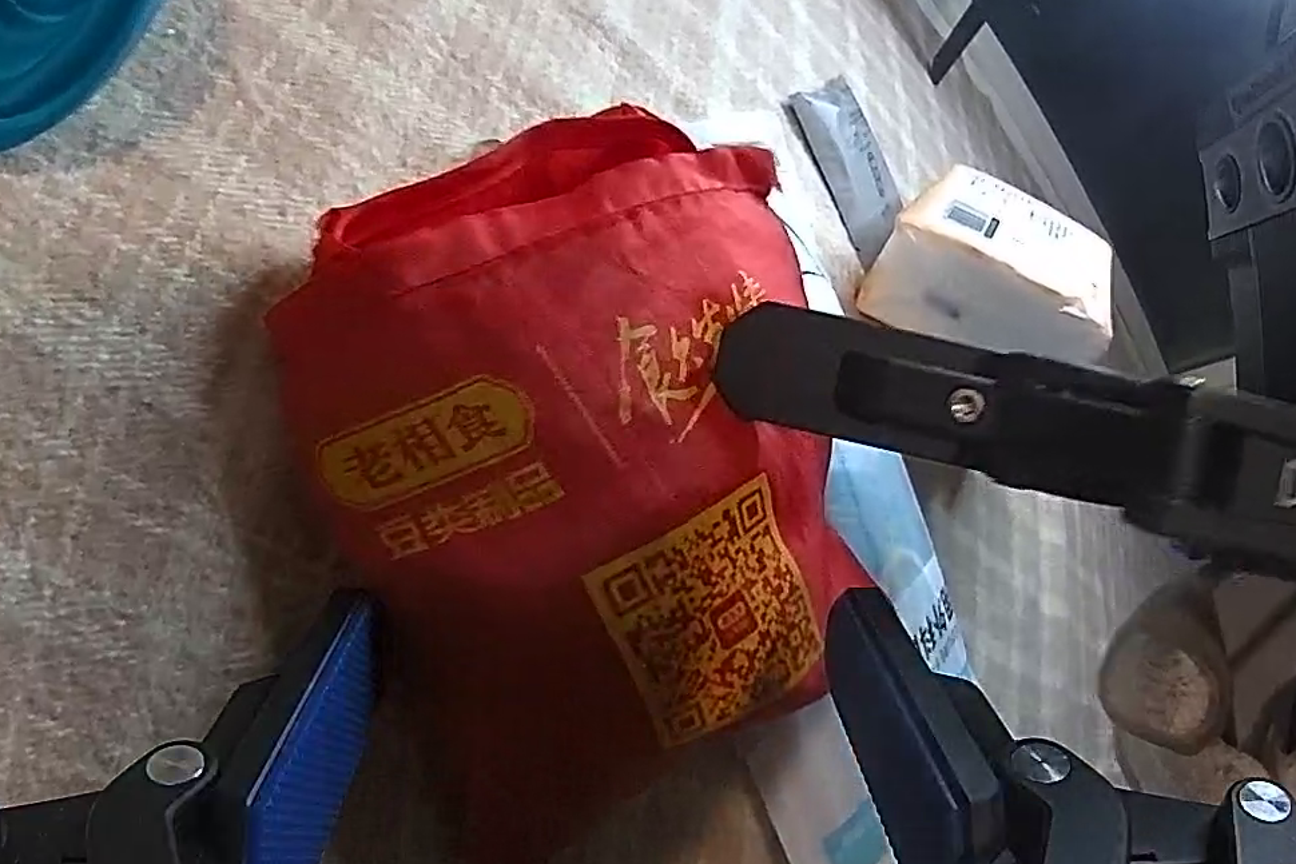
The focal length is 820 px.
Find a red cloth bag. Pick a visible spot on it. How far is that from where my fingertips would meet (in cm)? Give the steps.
Where the fingertips would meet: at (606, 599), depth ≈ 13.1 cm
Red cloth bag: at (559, 461), depth ≈ 11.5 cm
Forward = object depth - fingertip depth = 11.5 - 13.1 = -1.6 cm
Right of the fingertips ≈ -0.7 cm
Down from the fingertips ≈ -2.4 cm
Straight-line distance = √(forward² + right² + down²) = √((-1.6)² + (-0.7)² + (-2.4)²) = 3.0 cm
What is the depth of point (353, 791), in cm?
11.7
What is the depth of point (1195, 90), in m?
0.568
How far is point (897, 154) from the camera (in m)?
0.370
